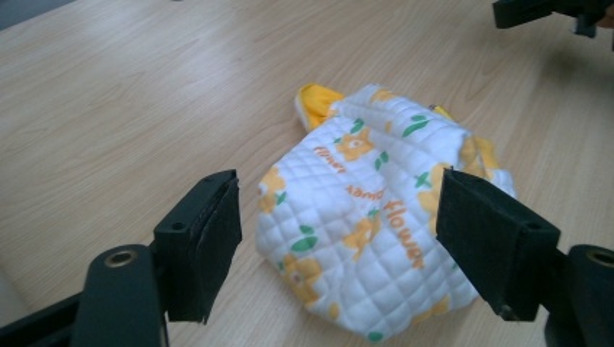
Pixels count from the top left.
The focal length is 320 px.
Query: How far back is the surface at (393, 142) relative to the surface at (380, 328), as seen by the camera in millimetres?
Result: 30
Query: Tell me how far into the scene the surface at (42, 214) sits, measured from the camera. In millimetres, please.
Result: 220
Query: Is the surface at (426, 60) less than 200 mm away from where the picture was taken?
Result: no
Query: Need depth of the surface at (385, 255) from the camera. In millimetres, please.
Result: 130
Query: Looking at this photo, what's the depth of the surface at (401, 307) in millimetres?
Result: 134
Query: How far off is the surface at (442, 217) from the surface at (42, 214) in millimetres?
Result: 260
